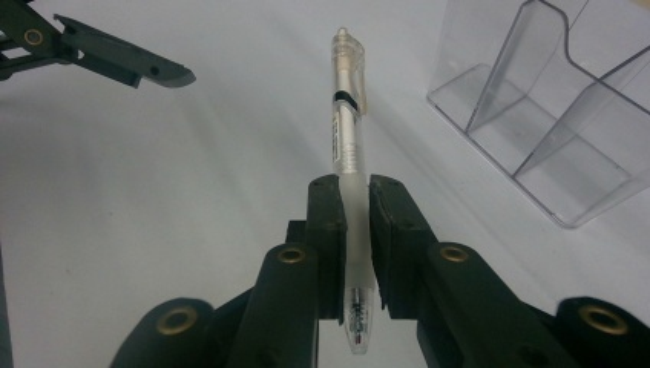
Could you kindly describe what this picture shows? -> A dark gripper's two jaws are closed around a clear pen above a pale surface, with a transparent plastic holder with compartments at the upper right and part of another dark jointed arm at the upper left.
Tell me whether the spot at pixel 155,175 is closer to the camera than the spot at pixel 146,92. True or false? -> true
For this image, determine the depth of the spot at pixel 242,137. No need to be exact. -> 25 cm
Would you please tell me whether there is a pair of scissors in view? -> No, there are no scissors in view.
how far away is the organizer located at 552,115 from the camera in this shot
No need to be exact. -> 15 cm
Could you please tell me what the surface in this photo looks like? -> It is a plain, smooth, white or light grey surface.
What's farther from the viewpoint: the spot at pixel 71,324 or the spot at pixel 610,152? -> the spot at pixel 71,324
